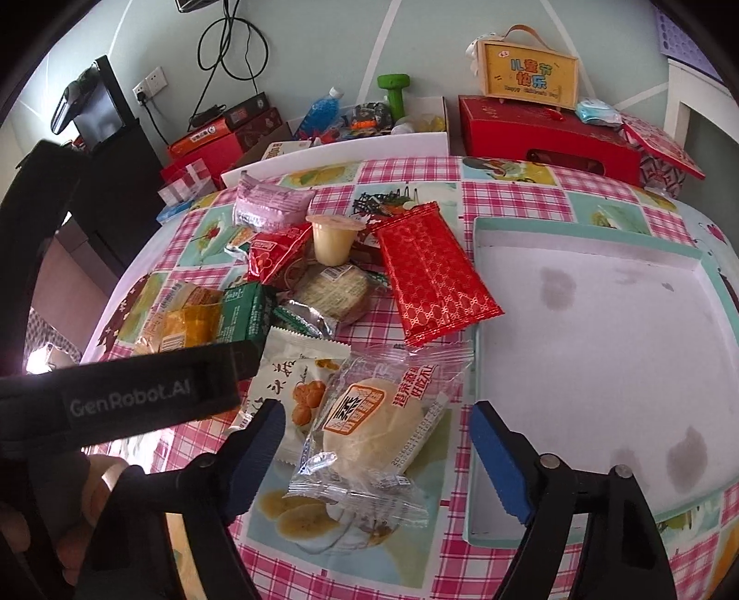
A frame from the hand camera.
### I'd like the distance from the camera to the white packet at pixel column 285, row 393.
About 17.3 centimeters from the camera.

### distance from camera to the point at column 425, row 324?
It's 16.6 centimeters away.

### Check the photo: how much farther is the point at column 374, row 171 than the point at column 423, row 467?
About 17.4 centimeters further away.

### How far does the camera sit from the point at column 285, row 144?
It's roughly 49.0 centimeters from the lens.

### Can you tell if the point at column 237, row 420 is closer to the camera than the point at column 331, row 532?
No

### The point at column 604, row 231 — depth?
Its depth is about 18.5 centimeters.

